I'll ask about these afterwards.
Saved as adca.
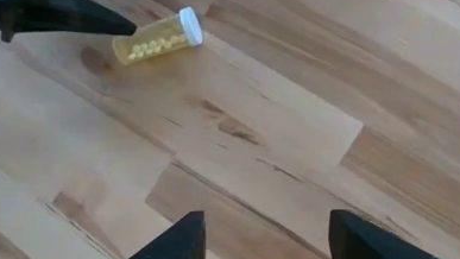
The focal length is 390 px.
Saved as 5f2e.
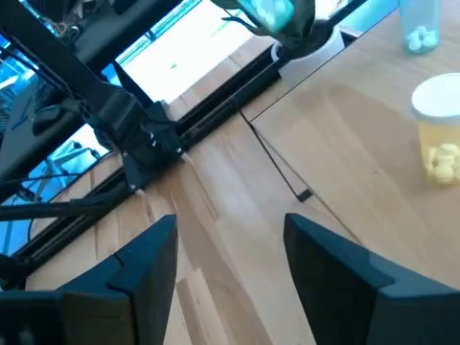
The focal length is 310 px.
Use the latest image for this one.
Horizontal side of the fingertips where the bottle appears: right
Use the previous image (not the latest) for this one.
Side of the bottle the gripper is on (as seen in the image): right
